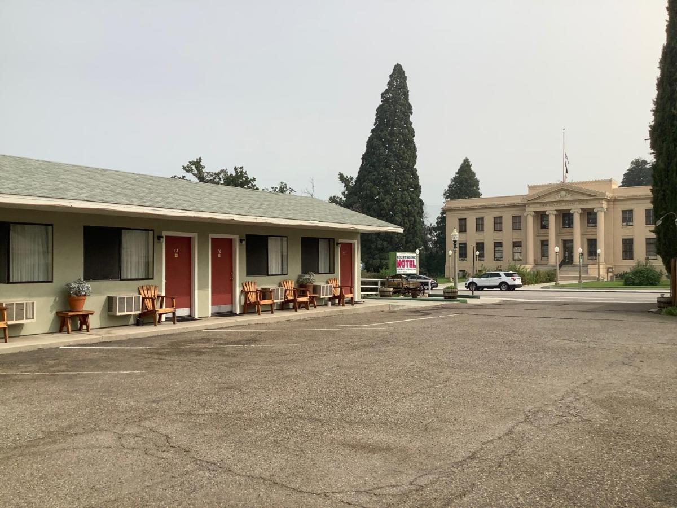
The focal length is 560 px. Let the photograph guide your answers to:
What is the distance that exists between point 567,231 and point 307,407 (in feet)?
197

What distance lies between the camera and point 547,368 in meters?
8.80

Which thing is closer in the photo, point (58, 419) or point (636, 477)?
point (636, 477)

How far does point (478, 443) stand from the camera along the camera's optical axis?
5.12m

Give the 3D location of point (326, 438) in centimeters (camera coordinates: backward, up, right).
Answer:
(-525, -173, -11)

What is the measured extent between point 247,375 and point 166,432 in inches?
109

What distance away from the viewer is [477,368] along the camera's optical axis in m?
8.80

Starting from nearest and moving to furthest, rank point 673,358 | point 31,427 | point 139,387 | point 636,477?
point 636,477 → point 31,427 → point 139,387 → point 673,358

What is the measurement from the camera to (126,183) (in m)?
15.0

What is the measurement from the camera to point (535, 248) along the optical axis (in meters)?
61.9

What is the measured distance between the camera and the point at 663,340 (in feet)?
39.4

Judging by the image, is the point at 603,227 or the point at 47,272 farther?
the point at 603,227

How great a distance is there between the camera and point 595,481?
14.0 ft

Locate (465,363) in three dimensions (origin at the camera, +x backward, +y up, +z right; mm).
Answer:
(-9242, -1798, 2095)

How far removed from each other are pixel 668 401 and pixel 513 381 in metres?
1.88

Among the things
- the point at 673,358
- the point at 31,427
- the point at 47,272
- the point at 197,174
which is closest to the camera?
the point at 31,427

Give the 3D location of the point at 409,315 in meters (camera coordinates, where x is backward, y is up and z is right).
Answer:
(-18.16, -2.00, 2.31)

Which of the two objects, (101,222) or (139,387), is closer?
(139,387)

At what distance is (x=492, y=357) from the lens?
32.2 ft

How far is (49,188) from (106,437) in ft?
26.9

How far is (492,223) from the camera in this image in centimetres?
6500

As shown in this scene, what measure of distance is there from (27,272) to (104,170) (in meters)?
4.86

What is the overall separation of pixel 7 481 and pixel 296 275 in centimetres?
1443
